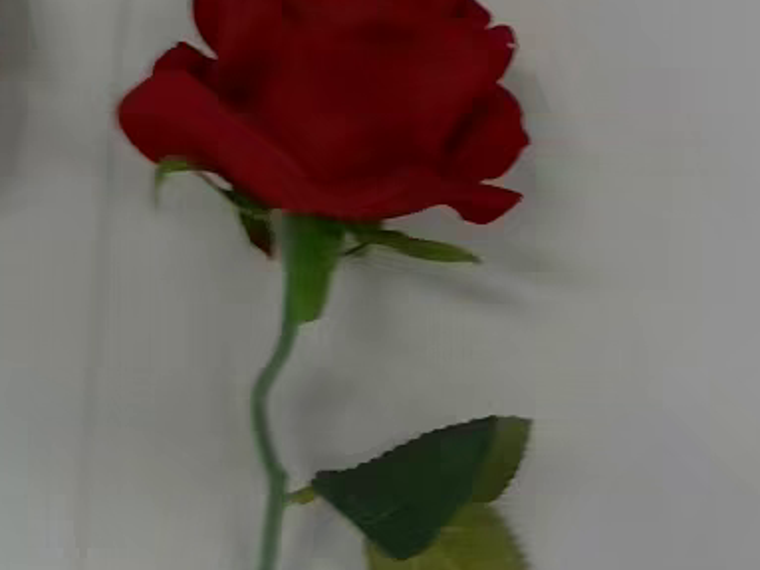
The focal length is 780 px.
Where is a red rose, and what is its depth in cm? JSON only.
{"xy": [328, 74], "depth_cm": 15.9}
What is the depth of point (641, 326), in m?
0.229
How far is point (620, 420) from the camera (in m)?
0.237
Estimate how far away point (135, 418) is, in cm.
26.4
